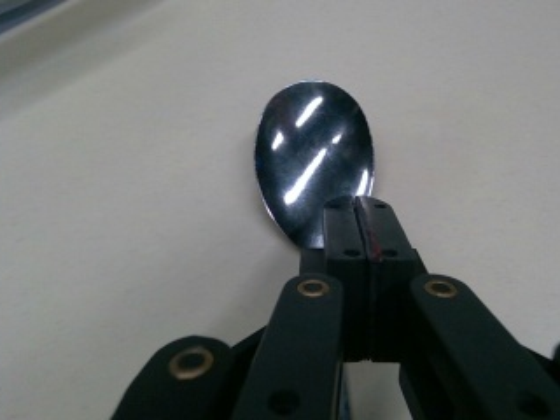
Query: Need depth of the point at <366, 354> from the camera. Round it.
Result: 3in
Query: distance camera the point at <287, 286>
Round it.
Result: 3in
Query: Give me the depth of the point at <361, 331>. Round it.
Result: 3in
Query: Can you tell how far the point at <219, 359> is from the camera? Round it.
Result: 2in
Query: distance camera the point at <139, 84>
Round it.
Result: 6in
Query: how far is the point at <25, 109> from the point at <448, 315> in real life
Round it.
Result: 6in
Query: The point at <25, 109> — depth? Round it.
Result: 6in
